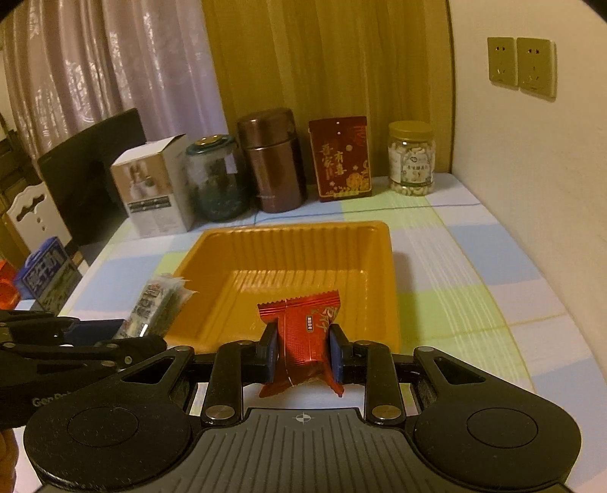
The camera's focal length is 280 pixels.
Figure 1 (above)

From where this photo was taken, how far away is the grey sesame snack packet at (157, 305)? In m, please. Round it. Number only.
0.18

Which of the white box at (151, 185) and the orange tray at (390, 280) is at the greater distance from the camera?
white box

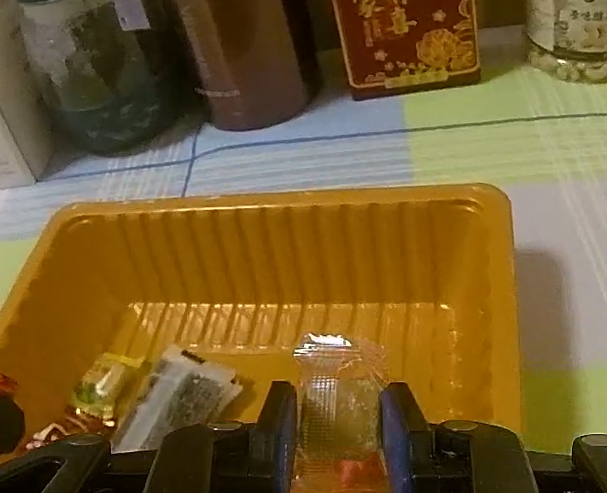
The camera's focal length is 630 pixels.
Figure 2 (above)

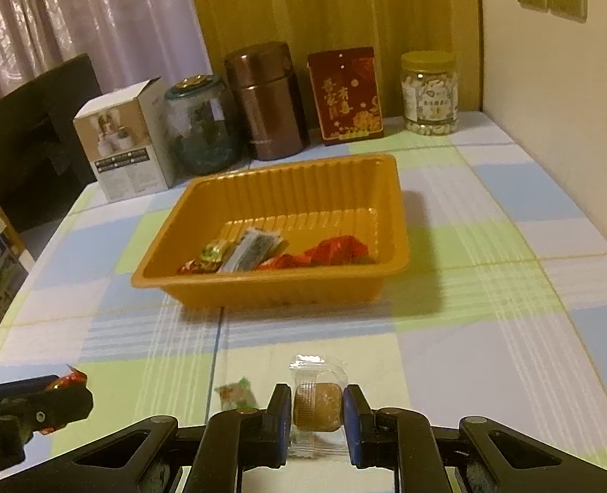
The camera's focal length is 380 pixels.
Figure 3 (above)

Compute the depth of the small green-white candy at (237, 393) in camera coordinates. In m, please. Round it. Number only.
0.31

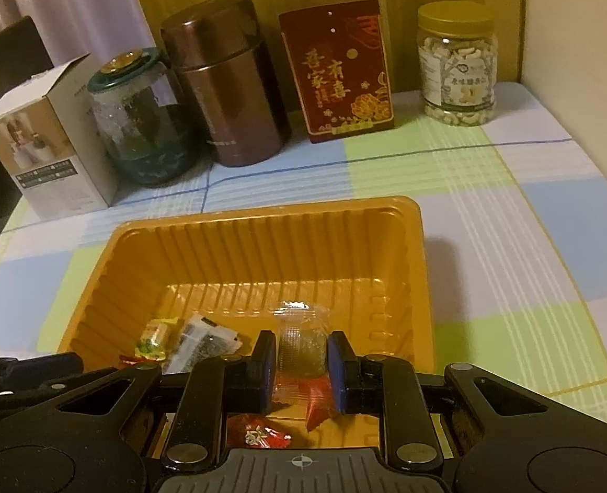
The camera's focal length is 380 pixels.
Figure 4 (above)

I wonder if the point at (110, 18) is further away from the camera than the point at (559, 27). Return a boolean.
true

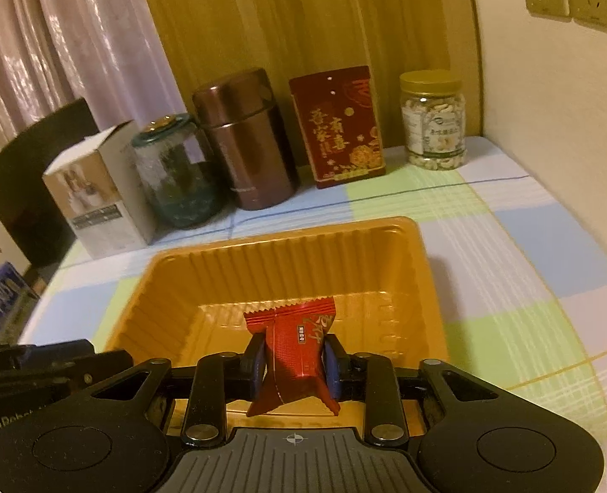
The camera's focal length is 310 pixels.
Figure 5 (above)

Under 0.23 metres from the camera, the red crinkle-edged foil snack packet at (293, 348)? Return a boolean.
true

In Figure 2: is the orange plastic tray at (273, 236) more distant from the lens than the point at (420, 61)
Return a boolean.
false

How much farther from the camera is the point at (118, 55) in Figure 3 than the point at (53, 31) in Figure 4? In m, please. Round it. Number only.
0.24

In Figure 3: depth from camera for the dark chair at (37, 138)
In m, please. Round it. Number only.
0.76

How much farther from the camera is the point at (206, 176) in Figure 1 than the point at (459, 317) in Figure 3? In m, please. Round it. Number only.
0.16

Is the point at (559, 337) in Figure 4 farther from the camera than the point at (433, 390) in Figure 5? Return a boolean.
true

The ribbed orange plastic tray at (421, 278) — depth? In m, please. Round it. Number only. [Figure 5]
0.21

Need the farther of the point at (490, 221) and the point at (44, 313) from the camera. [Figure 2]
point at (44, 313)

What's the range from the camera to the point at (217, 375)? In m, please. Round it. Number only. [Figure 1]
0.07

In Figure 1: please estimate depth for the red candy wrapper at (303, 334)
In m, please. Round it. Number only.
0.13

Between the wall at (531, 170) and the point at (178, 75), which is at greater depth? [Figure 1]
point at (178, 75)

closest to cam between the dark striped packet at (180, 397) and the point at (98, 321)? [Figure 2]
dark striped packet at (180, 397)

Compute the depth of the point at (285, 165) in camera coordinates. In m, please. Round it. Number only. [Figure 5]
0.45

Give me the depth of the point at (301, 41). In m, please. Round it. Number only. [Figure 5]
0.41

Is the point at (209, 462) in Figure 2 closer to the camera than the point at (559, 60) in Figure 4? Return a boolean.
true

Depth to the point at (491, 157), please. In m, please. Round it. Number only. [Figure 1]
0.43

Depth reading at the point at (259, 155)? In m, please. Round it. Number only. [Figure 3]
0.67

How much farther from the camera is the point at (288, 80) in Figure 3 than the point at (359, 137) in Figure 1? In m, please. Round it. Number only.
0.12

